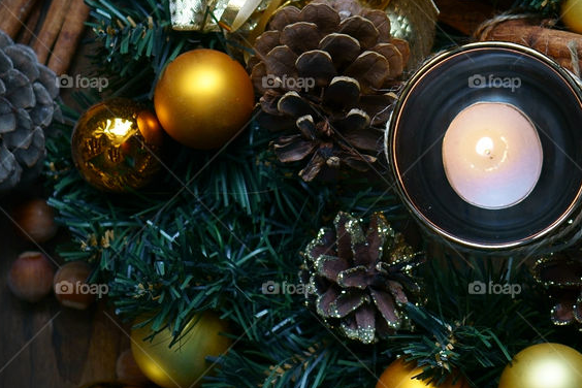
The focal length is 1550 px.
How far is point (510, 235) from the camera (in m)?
0.530
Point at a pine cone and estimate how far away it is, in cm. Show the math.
Pixel: (327, 84)
Edge pixels: (325, 176), (333, 1)
Size in pixels = √((333 − 325)² + (176 − 1)²) = 175 px
True size ≈ 6.3 cm
Depth = focal length × true size / size in pixels = 1550 × 6.3 / 175 = 55.8 cm
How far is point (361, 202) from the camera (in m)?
0.585
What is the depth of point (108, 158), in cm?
58.0
